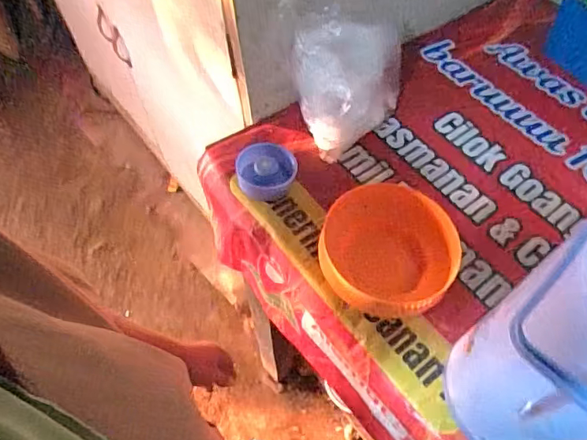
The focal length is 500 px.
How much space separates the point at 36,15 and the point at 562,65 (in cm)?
185.2

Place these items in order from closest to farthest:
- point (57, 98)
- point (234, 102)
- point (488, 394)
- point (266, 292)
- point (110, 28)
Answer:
point (488, 394), point (266, 292), point (234, 102), point (110, 28), point (57, 98)

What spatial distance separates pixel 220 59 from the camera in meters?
0.699

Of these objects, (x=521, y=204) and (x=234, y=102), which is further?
(x=234, y=102)

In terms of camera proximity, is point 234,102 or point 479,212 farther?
point 234,102

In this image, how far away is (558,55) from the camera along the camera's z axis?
0.823 m

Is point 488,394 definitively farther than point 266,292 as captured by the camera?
No

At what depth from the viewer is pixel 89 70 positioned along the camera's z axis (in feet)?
6.186

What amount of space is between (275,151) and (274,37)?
140 mm

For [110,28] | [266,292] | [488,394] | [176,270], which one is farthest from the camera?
[176,270]

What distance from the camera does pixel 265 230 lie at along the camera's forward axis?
61.4 centimetres

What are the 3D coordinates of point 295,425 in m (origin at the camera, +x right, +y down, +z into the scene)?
(0.005, 0.510, 1.234)

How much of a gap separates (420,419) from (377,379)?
0.189 ft

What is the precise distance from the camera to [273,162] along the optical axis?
0.632 metres

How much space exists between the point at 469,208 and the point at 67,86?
5.846 feet

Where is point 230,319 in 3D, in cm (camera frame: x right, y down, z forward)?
(-17.9, 28.5, 142.0)

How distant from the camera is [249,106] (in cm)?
71.0

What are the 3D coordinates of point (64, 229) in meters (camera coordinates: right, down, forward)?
(-0.743, 0.032, 1.613)

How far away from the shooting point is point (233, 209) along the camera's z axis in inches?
25.33

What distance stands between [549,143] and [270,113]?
1.319 ft

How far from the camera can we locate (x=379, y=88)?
0.673 metres

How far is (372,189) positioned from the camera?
59.9 centimetres

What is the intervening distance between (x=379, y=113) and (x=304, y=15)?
0.182 metres
